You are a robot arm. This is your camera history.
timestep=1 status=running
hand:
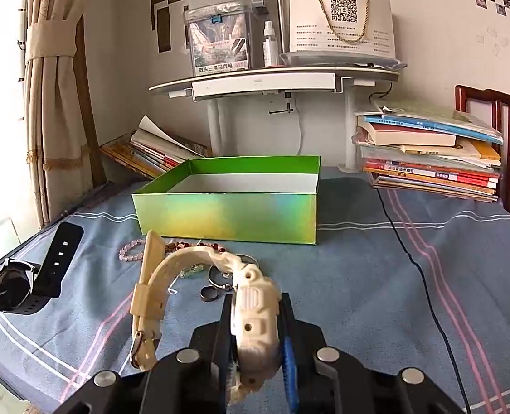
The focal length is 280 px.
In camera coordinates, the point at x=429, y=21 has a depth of 52.6 centimeters.
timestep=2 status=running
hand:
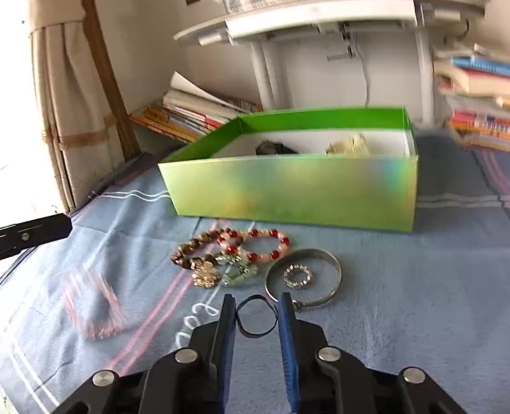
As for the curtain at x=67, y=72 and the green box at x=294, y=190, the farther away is the curtain.
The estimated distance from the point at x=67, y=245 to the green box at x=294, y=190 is 35.4 centimeters.
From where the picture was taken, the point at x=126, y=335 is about 19.3 centimeters away.
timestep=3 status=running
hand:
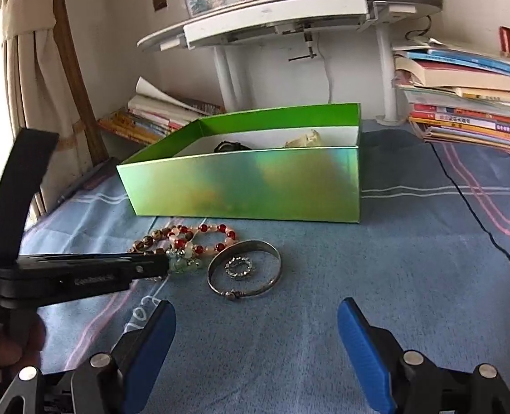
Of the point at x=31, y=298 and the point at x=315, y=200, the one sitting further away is the point at x=315, y=200.
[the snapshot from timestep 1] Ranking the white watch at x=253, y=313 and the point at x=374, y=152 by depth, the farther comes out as the point at x=374, y=152.
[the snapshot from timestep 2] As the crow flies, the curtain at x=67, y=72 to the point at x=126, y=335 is 49.3 centimeters.
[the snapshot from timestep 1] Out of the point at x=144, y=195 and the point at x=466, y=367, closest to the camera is the point at x=466, y=367.
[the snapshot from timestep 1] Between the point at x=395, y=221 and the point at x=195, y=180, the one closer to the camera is the point at x=395, y=221.
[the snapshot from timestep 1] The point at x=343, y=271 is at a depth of 30.4 centimeters.
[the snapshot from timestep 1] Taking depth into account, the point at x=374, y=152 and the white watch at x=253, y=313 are 47.6 centimeters apart.
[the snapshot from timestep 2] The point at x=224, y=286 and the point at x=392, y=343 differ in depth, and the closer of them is the point at x=392, y=343.
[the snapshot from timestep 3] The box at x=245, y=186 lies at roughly 26.2 centimeters from the camera.
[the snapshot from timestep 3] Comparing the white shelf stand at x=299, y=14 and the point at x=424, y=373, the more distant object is the white shelf stand at x=299, y=14.
